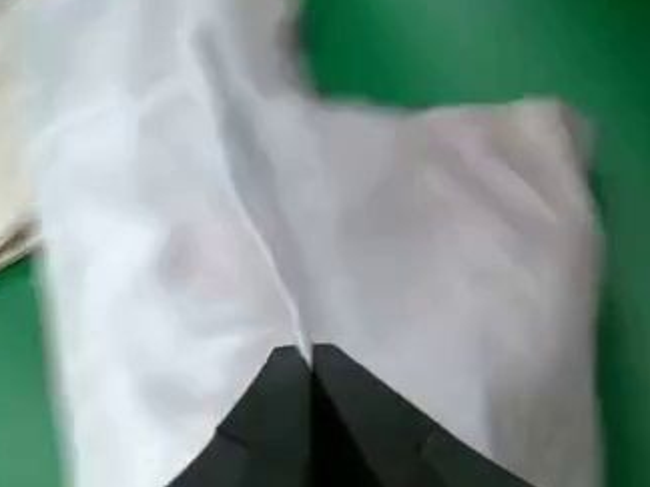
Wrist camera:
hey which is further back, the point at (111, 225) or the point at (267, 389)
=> The point at (111, 225)
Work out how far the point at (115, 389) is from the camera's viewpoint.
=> 11.5 in
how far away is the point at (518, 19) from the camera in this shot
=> 12.2 in
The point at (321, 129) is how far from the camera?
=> 12.3 in
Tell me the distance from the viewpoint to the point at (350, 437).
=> 2.9 in
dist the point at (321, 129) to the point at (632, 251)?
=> 5.6 in
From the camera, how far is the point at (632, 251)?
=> 9.5 in
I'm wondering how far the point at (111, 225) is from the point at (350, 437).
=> 11.2 in
